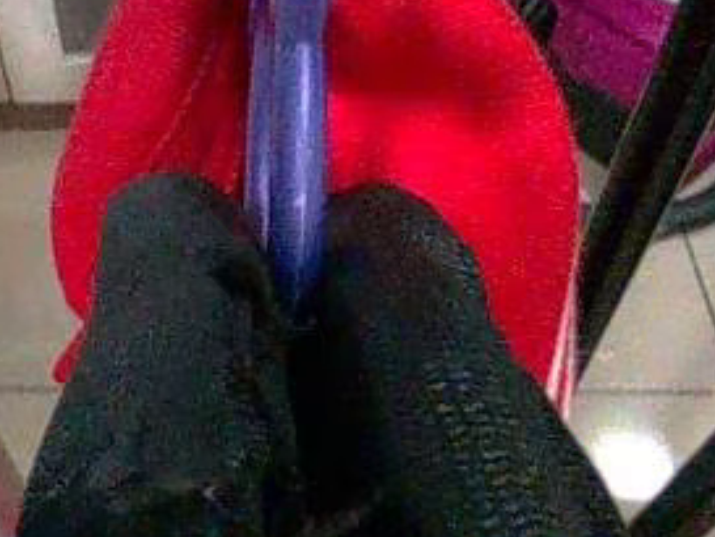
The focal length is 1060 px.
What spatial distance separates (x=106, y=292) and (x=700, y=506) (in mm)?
612

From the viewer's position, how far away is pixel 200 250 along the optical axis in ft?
0.247

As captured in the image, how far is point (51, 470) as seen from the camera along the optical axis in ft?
0.201

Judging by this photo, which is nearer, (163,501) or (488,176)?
(163,501)

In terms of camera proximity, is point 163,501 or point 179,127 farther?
point 179,127

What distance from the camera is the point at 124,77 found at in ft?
0.388

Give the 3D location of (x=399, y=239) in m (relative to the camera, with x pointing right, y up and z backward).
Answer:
(0.003, 0.002, -0.085)

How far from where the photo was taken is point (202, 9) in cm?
10.9

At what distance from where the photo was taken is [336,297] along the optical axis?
8.1 cm

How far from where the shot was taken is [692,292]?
1.041 m

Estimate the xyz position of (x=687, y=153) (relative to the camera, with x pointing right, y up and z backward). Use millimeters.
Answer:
(119, 43, -407)

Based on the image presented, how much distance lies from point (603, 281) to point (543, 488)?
16.62 inches

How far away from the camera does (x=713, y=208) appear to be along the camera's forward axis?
106.6cm

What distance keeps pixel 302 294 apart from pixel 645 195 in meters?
0.361

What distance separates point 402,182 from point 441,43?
0.017 metres

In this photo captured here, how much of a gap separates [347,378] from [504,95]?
0.047 meters

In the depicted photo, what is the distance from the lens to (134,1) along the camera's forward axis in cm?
11.4

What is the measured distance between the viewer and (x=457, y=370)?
0.069 metres

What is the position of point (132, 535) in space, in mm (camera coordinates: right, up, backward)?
(-12, -14, -57)

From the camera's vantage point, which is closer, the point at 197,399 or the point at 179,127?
the point at 197,399
